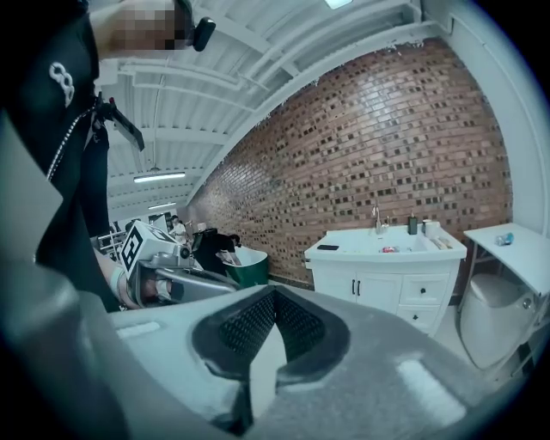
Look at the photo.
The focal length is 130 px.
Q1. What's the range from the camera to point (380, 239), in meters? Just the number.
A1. 0.887

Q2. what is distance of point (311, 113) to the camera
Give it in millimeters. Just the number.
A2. 1115

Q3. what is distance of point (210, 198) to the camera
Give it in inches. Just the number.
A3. 128.9

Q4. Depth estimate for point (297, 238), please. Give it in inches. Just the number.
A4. 63.3

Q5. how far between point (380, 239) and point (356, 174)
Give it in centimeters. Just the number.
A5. 58.7

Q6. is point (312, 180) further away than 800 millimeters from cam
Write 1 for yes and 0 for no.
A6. 1

